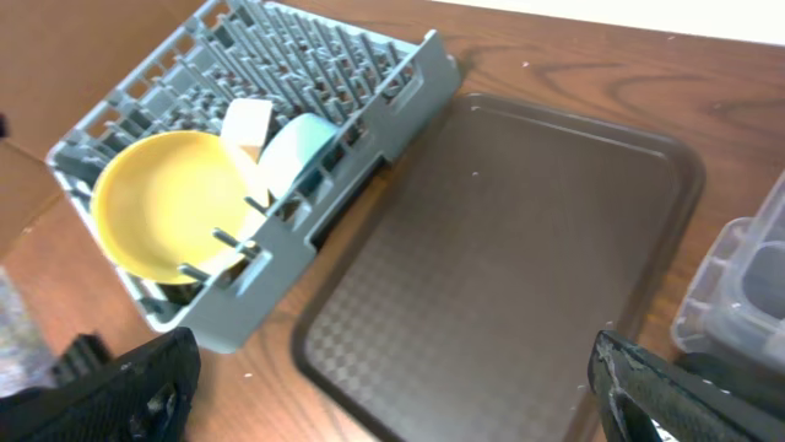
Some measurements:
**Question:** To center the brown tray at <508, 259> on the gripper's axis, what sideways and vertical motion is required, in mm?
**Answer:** Go 123 mm to the right and 141 mm down.

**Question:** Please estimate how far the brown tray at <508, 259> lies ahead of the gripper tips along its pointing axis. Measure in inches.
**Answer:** The brown tray at <508, 259>: 11 in.

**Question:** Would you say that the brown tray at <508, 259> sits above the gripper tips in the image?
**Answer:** Yes.

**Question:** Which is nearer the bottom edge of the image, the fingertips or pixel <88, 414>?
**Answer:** Pixel <88, 414> is closer to the bottom edge than the fingertips.

